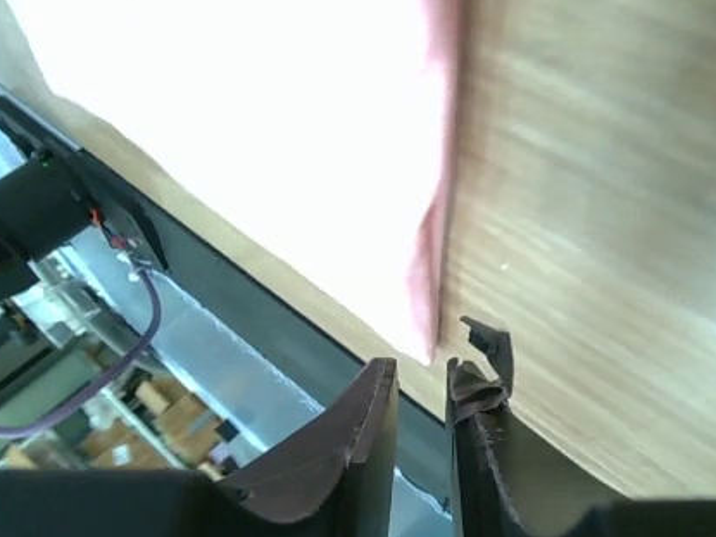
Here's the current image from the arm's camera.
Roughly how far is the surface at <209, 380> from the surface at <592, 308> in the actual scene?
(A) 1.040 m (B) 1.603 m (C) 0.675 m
(C) 0.675 m

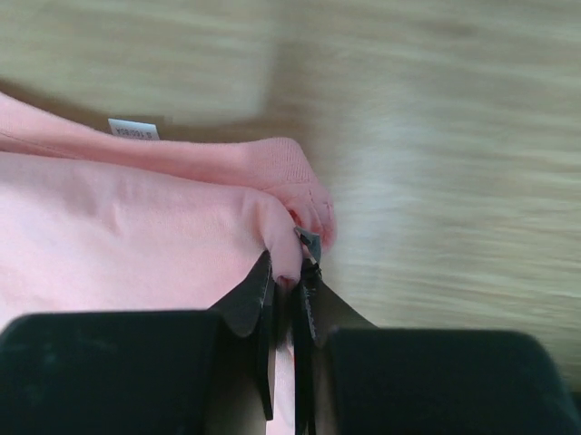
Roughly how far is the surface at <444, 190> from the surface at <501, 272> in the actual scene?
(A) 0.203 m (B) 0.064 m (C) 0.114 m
(B) 0.064 m

